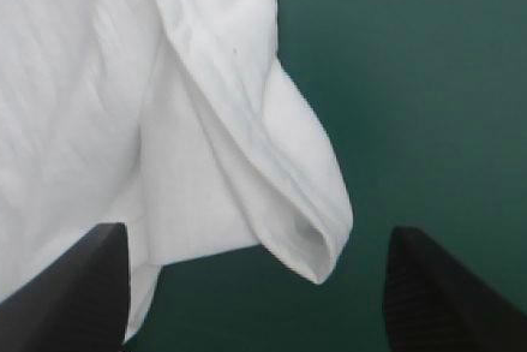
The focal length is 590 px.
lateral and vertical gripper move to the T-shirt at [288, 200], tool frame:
1.3 centimeters right, 4.3 centimeters down.
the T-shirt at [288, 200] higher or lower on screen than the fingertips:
Higher.
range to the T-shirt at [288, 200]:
23.5 centimeters.
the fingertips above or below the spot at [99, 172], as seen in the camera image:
Below.
